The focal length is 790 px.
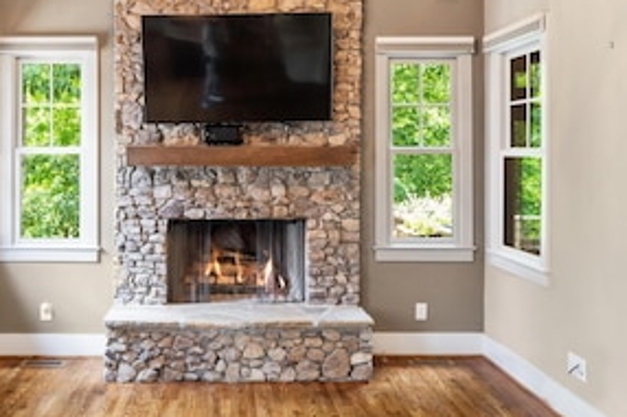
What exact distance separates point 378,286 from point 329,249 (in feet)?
1.67

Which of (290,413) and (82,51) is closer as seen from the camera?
(290,413)

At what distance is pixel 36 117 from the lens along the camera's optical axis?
570cm

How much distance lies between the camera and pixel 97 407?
15.2 feet

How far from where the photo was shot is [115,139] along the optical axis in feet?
18.6

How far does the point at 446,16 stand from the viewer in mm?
5915

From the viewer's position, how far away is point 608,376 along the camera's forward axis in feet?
13.9

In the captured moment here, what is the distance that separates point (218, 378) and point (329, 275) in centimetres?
113

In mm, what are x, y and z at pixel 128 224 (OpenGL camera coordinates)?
(-1339, -116, -5595)

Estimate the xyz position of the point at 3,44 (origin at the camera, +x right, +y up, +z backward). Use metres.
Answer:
(-2.26, 1.19, -5.49)

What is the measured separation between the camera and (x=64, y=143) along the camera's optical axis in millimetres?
5717

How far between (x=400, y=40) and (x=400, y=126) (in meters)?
0.64

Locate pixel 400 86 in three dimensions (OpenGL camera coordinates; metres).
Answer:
(0.64, 0.92, -5.99)

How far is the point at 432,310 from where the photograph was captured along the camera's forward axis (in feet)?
19.9

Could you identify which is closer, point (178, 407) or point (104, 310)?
point (178, 407)

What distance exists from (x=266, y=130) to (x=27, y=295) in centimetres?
214

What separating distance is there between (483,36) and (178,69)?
2.26 meters

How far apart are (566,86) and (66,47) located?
11.1 feet

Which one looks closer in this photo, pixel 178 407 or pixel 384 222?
pixel 178 407

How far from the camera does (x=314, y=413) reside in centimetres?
467

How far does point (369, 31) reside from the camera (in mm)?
5852
